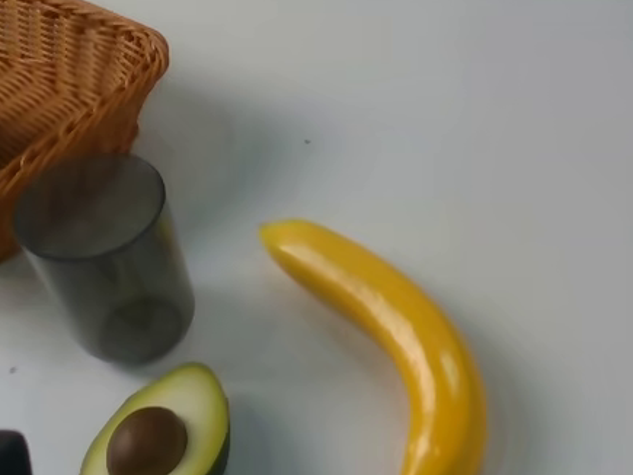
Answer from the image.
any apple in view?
No, no apple.
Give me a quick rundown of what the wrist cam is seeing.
A pale tabletop with a yellow banana, a halved avocado with its pit showing, and a smoky grey see-through cup. Part of a brown woven basket is in the top left corner. A bit of something dark shows at the lower left edge.
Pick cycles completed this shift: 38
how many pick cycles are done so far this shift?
38 pick cycles are done so far this shift.
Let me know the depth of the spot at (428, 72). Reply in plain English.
The depth is 0.594 m.
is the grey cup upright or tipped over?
Upright.
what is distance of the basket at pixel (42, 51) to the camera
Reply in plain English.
Close to 0.584 m.
